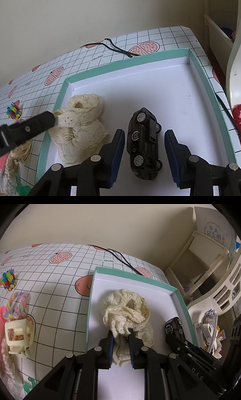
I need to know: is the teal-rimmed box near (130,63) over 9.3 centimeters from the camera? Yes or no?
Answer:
Yes
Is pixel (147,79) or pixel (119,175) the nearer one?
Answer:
Pixel (119,175)
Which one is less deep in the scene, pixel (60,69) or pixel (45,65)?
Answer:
Pixel (60,69)
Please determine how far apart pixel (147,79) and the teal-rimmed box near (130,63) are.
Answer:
4.0 centimeters
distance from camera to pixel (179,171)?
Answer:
6.5 centimeters
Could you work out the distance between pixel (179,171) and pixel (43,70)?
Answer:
49.0 centimeters
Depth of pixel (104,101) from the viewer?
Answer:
21.2 centimeters
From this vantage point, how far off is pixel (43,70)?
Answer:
42.0 centimeters
